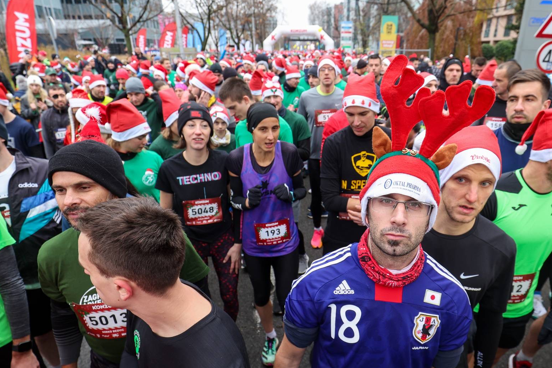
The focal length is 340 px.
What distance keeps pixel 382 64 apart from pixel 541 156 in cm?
865

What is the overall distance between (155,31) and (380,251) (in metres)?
72.6

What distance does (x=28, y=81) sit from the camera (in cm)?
763

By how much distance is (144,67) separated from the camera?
13.2m

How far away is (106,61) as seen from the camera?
20.2 meters

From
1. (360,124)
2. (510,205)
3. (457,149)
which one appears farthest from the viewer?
(360,124)

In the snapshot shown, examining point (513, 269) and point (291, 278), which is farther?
point (291, 278)

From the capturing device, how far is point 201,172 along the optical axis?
10.5 ft

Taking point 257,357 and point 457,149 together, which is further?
point 257,357

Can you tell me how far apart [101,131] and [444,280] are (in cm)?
375

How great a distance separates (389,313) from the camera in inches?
60.8

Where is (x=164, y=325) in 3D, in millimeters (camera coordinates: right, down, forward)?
(-462, 590, 1452)

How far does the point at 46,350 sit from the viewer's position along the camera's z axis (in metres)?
3.20

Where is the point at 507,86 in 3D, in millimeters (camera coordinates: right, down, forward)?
(2930, -1228, 4211)

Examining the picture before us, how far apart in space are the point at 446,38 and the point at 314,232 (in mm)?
27841

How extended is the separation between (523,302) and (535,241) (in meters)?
0.49

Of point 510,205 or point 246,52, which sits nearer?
point 510,205

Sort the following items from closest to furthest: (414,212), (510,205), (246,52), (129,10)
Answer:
(414,212) < (510,205) < (129,10) < (246,52)

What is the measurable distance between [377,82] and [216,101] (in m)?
5.37

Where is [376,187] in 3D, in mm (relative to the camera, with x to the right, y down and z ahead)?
(459, 18, 1535)

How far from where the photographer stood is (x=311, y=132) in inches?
233

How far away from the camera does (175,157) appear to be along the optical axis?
3236 mm

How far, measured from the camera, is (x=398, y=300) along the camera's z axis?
1.55 m
